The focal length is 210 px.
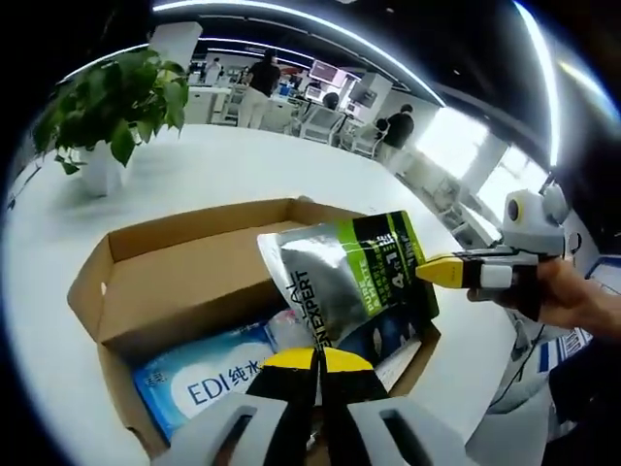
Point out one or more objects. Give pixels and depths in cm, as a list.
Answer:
- blue wipes pack [209,374]: 13.4 cm
- cardboard box [184,291]: 13.6 cm

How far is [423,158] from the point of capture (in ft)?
12.644

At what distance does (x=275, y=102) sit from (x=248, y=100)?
1.329 feet

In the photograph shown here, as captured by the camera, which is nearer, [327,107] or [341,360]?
[341,360]

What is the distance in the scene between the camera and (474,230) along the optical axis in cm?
175.5

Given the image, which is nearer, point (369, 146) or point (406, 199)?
point (406, 199)

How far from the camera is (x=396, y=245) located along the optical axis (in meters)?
0.169

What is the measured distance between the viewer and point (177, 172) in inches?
14.09

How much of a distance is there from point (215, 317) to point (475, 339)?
0.526 metres

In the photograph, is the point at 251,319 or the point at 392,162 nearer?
the point at 251,319

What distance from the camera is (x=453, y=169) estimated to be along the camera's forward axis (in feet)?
11.843

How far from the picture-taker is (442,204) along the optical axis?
3.892 metres

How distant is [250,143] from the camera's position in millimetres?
611

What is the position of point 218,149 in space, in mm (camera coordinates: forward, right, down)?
(498, -301, -306)

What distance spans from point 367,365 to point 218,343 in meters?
0.140

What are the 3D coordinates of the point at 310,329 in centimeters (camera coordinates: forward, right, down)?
(11.3, -0.6, 4.4)

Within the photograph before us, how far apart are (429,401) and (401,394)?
15.3 cm

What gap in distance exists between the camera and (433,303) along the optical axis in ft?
0.598
